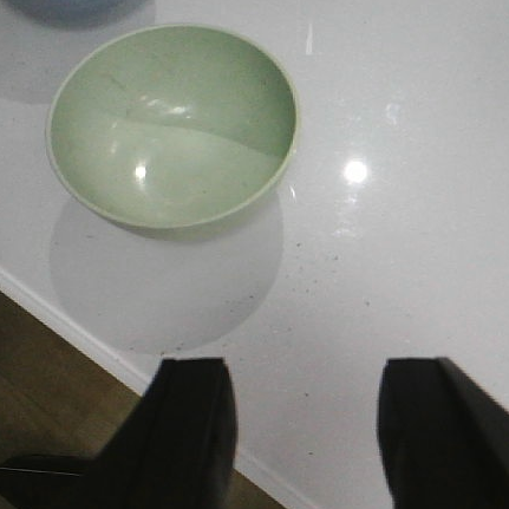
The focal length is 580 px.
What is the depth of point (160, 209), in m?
0.346
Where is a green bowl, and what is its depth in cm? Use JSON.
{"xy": [171, 124], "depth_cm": 36.0}
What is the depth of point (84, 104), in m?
0.326
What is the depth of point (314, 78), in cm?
40.0
